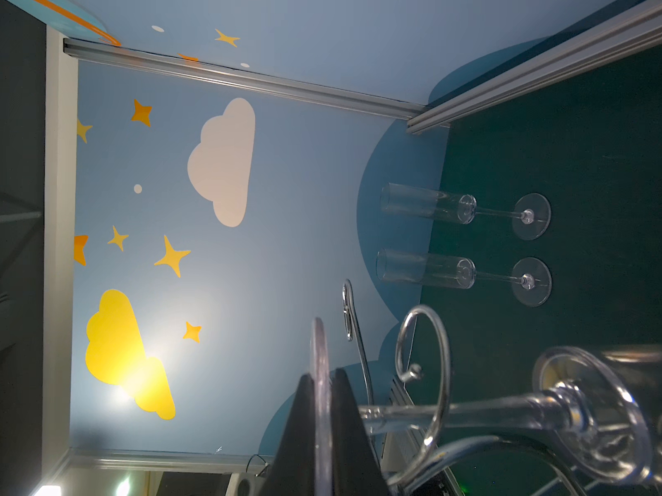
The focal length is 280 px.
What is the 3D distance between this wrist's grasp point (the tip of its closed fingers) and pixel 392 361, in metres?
0.877

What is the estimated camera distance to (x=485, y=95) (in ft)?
1.541

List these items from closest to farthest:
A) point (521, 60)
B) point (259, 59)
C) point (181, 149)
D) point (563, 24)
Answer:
point (563, 24)
point (521, 60)
point (259, 59)
point (181, 149)

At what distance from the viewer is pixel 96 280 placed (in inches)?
28.41

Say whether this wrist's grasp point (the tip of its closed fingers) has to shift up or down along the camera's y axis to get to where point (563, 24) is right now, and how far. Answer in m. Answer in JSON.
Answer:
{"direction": "up", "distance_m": 0.308}

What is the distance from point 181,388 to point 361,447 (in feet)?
3.069

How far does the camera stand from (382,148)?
30.12 inches

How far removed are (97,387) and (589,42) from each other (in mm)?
1207

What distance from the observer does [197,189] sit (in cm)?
71.3

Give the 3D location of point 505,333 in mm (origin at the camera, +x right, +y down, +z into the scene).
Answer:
(293, 133, 500)

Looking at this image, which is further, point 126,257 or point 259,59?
point 126,257

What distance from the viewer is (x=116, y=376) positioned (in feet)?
2.570

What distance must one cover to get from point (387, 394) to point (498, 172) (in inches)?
27.47

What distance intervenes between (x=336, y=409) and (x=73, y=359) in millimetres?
1013

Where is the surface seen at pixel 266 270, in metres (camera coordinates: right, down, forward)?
(-0.183, 0.056, 0.786)

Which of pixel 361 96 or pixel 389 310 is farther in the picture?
pixel 389 310

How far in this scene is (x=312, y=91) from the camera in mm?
686

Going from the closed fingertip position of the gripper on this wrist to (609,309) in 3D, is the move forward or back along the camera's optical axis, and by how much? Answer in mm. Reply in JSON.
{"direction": "forward", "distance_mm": 256}

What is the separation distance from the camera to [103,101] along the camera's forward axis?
635 millimetres

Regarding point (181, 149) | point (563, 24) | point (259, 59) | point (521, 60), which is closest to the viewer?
point (563, 24)

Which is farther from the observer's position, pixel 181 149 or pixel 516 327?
pixel 181 149

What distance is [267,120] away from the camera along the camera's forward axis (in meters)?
0.703

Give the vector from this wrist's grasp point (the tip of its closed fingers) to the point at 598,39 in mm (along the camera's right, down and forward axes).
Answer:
(297, -256, 207)

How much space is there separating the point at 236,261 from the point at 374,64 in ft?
1.834

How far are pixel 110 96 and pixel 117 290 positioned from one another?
0.466 meters

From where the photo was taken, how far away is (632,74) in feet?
1.110

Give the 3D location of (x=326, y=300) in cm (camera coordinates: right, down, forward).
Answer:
(-1.6, 13.8, 83.1)
